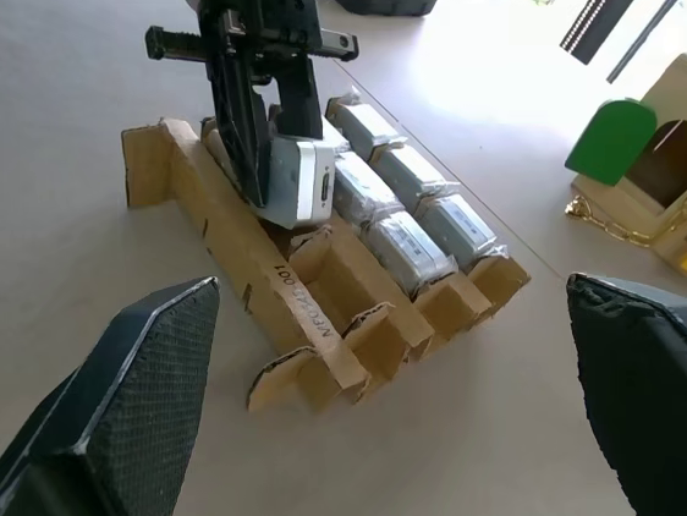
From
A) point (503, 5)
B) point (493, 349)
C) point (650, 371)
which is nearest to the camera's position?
point (650, 371)

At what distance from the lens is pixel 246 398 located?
0.23 m

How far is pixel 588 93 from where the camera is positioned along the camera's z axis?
582mm

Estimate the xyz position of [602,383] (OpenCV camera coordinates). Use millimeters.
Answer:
(45, 22, 84)

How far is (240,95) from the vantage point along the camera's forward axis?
0.22 m

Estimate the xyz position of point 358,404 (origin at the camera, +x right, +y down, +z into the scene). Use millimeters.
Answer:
(8, 74, 245)

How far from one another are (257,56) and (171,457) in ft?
0.66

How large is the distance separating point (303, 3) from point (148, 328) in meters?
0.20

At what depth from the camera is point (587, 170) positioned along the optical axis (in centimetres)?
40.3

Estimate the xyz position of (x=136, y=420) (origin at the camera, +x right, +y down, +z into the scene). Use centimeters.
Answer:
(-2.8, 2.2, 6.6)

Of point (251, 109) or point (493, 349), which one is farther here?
point (493, 349)

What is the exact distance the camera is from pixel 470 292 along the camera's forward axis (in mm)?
265

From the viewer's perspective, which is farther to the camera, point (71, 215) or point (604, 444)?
point (71, 215)

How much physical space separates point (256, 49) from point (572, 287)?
0.18 m

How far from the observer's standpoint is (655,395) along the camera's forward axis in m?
0.07

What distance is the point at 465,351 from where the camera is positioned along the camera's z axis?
287 millimetres

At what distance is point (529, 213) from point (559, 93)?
0.24m

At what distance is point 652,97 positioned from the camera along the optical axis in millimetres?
364

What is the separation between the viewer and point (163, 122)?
26.3 cm

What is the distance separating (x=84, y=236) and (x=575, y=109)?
512 mm

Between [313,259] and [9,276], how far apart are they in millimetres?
151

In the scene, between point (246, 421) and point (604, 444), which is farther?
point (246, 421)

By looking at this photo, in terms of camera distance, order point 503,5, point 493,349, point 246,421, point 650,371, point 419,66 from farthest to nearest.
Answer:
point 503,5
point 419,66
point 493,349
point 246,421
point 650,371
